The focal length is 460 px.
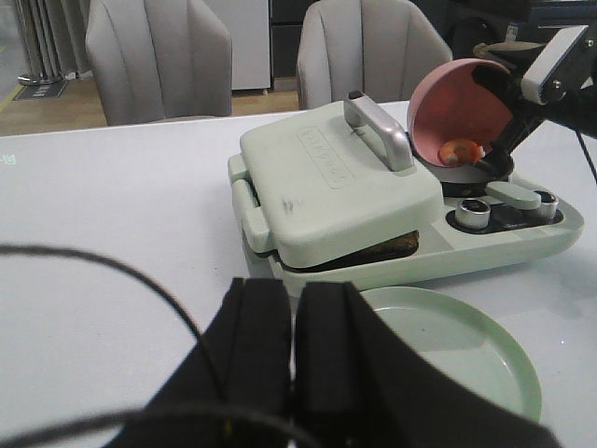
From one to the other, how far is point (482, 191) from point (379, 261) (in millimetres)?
184

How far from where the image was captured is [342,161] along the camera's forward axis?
47.9 cm

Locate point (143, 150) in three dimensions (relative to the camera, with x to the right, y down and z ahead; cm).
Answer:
(-26.6, -8.9, 78.1)

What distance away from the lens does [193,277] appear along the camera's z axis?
0.499m

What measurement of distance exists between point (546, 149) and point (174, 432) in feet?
2.845

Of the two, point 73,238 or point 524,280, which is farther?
point 73,238

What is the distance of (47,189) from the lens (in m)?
0.664

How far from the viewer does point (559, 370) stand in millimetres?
398

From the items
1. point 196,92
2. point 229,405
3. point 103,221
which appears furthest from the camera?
point 196,92

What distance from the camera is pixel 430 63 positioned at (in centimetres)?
136.8

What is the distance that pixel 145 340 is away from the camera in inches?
16.71

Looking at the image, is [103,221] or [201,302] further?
[103,221]

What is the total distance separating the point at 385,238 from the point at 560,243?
20.6 centimetres

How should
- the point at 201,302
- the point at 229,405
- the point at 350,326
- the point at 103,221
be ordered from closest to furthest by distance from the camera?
the point at 229,405
the point at 350,326
the point at 201,302
the point at 103,221

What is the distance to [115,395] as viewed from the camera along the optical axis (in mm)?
375

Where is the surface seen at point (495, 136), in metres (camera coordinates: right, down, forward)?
(0.239, -0.081, 0.559)

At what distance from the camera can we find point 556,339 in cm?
42.9

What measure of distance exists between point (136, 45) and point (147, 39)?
48mm

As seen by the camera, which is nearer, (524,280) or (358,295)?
(358,295)

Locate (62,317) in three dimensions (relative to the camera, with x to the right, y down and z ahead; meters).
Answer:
(-0.230, 0.111, 0.447)

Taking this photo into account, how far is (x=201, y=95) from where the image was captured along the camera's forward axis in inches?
67.11

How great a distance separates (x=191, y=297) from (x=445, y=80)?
0.381 meters

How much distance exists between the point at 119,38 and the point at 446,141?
51.53 inches
